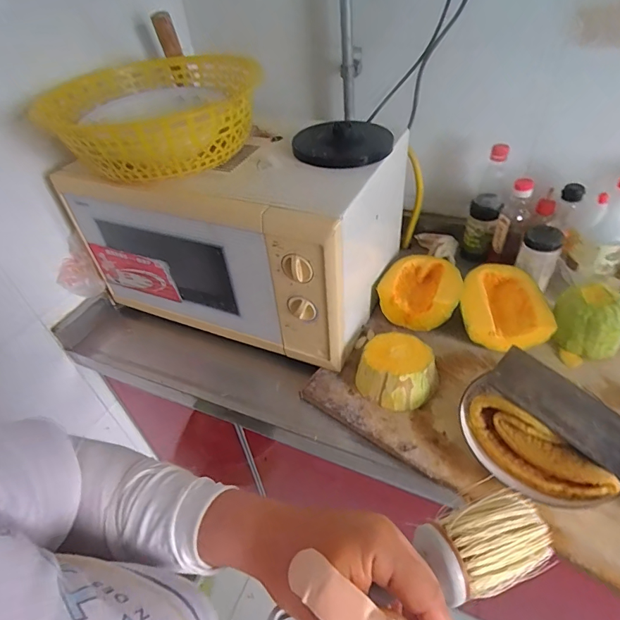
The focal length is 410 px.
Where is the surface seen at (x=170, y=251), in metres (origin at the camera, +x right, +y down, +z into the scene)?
(-0.229, -0.097, 0.679)

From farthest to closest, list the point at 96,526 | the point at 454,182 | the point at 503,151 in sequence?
the point at 454,182 → the point at 503,151 → the point at 96,526

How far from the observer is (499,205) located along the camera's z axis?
81.5 centimetres

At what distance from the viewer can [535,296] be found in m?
0.711

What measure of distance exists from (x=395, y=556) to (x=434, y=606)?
0.031m

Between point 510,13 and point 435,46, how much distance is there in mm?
116

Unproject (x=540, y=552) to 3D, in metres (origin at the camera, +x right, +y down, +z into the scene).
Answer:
(0.168, 0.177, 0.302)

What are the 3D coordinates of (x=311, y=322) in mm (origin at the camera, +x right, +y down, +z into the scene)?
(2, 19, 628)

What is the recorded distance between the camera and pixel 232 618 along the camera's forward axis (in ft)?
3.530

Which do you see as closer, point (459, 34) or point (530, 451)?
point (530, 451)

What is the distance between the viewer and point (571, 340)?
0.664 m

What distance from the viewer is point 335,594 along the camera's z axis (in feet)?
0.761

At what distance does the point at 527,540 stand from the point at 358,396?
0.357 meters

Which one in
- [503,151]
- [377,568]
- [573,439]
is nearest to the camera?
[377,568]

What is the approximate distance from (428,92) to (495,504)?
65.8 centimetres

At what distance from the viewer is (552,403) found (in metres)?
0.545

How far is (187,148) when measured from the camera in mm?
544

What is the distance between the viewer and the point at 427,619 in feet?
0.762

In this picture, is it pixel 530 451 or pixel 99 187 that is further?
pixel 99 187

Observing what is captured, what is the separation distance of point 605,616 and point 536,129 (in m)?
1.039

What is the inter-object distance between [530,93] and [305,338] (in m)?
0.586

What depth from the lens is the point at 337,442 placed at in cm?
61.9

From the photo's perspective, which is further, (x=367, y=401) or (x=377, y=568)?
(x=367, y=401)
